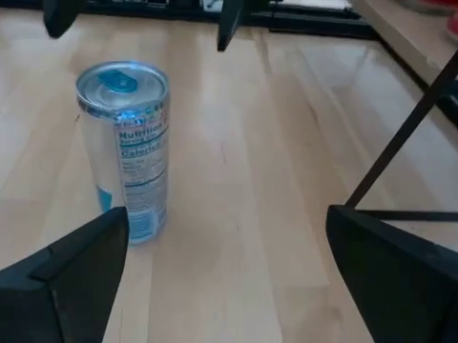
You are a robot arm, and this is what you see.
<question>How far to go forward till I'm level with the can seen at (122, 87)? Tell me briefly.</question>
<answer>8.4 cm.</answer>
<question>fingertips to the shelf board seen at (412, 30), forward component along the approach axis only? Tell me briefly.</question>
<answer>15.2 cm or so.</answer>
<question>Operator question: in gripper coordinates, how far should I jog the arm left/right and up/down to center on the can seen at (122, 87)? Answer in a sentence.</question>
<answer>Aligning the claw with the can seen at (122, 87) in the gripper's frame takes 5.3 cm to the left and 3.8 cm up.</answer>
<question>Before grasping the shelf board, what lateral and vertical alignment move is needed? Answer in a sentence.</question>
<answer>The offset is 14.6 cm to the right and 7.3 cm up.</answer>
